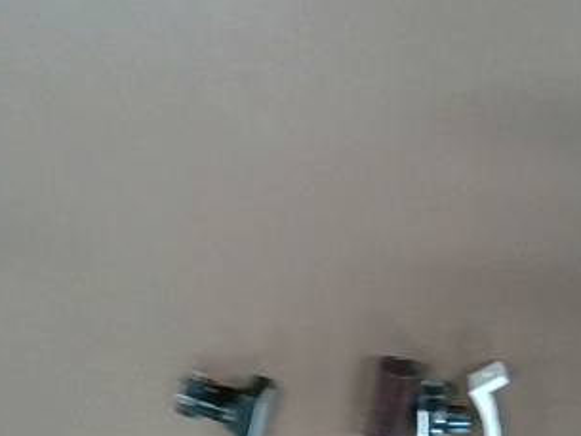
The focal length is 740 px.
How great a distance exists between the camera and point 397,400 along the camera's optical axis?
49.6 centimetres

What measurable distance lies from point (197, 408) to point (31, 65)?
247 mm

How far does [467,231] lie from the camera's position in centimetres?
48.6

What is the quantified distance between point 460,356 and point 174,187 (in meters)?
0.23

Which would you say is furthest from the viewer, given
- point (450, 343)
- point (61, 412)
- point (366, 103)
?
point (61, 412)

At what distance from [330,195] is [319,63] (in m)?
0.08

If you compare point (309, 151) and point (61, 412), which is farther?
point (61, 412)

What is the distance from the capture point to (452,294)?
1.633 feet

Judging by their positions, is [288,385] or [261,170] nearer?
[261,170]

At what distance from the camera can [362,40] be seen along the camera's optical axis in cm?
46.5

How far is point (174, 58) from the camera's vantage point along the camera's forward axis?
1.579 ft

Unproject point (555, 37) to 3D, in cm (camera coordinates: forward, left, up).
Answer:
(45.1, -16.2, 11.1)

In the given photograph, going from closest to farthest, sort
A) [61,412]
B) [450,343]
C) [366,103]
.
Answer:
[366,103]
[450,343]
[61,412]

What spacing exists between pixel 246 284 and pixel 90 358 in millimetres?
128

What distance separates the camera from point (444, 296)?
0.50 meters

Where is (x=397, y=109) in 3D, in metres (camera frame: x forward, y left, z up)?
(0.473, -0.068, 0.068)

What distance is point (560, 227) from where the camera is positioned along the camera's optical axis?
0.48 metres

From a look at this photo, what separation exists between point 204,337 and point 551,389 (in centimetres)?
25.2

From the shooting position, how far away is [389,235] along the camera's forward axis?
49.3 cm

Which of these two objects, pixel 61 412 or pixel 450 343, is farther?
pixel 61 412

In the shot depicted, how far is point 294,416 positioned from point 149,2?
0.957 ft

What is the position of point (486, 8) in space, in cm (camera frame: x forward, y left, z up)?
(45.2, -11.9, 12.6)

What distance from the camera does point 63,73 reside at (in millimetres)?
491
